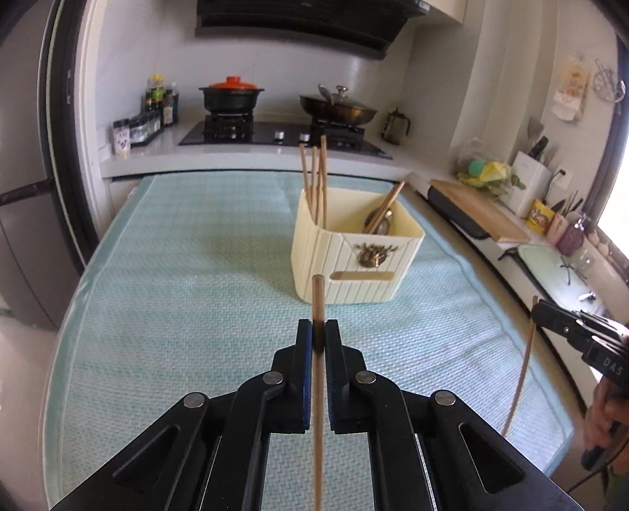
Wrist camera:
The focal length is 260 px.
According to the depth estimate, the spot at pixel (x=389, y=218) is 39.9 centimetres from the camera.
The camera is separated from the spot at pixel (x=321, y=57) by 96.3 centimetres.
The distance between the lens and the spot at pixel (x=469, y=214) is 59.3 centimetres.
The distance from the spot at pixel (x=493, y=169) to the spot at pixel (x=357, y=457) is 98.1 centimetres.
